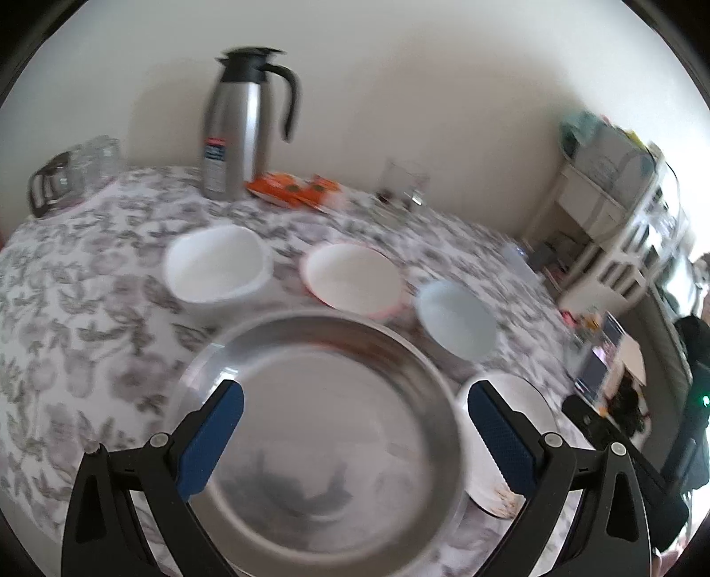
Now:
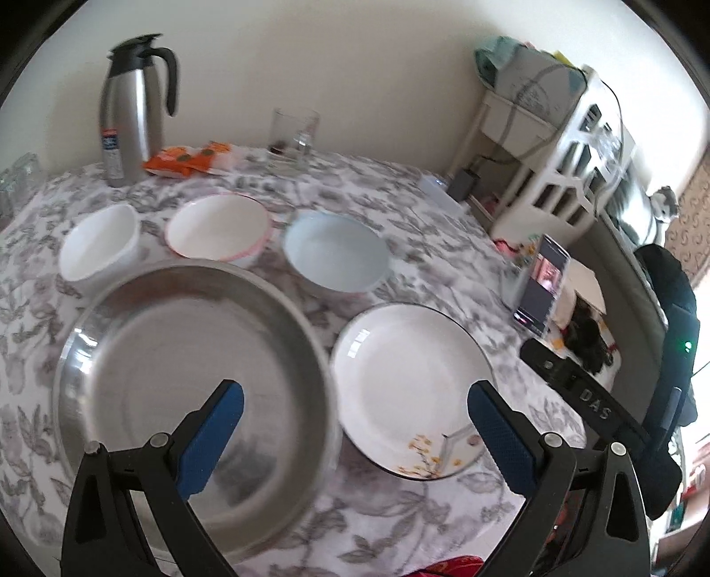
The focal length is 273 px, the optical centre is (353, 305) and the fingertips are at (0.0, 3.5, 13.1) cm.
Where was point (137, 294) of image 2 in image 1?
[276, 334]
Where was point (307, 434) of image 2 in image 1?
[436, 486]
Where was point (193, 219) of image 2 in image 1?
[325, 263]
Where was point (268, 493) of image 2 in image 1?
[395, 535]
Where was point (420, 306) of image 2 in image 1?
[509, 373]
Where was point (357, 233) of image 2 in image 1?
[471, 304]
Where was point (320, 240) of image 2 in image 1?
[438, 305]
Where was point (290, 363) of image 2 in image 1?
[427, 422]
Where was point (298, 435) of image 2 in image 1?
[429, 487]
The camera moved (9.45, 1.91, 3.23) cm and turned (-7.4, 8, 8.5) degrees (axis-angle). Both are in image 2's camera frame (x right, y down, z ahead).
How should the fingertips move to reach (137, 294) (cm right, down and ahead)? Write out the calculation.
Same point in image 1: (276, 334)
Lens distortion: too large to triangulate
Depth ≈ 18.2 cm
Right of the camera ≈ -18.8 cm
Down from the camera ≈ -1.0 cm
From the fingertips = (right, down, depth) - fingertips = (-18.8, -1.0, 18.2) - (0.0, 3.5, 13.1) = (-18.8, -4.5, 5.1) cm
If I closed now, would that point be between the fingertips? no
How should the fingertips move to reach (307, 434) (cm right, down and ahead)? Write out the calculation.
Same point in image 1: (436, 486)
Lens distortion: too large to triangulate
Depth ≈ 17.6 cm
Right of the camera ≈ -3.3 cm
Down from the camera ≈ 9.2 cm
From the fingertips = (right, down, depth) - fingertips = (-3.3, 9.2, 17.6) - (0.0, 3.5, 13.1) = (-3.3, 5.7, 4.5) cm
If I closed now, would that point be between the fingertips? no
